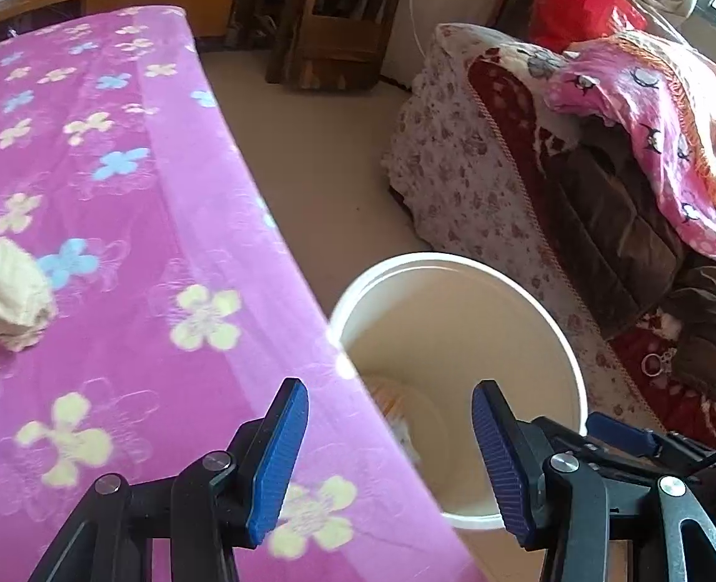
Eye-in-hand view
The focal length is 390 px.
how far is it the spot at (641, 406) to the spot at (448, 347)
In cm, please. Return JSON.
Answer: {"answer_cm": 32.8}
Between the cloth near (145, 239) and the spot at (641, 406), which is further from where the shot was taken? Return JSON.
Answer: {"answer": "spot at (641, 406)"}
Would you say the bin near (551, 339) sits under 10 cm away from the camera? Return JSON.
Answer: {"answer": false}
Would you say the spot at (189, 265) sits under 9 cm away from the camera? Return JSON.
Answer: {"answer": false}
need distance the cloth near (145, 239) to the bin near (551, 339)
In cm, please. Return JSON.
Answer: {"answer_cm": 37.8}
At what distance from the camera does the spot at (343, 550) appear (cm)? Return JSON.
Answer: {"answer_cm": 13.5}
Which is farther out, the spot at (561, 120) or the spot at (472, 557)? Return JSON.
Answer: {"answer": "spot at (561, 120)"}
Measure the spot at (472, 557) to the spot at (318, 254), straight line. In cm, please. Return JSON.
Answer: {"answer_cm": 72.0}
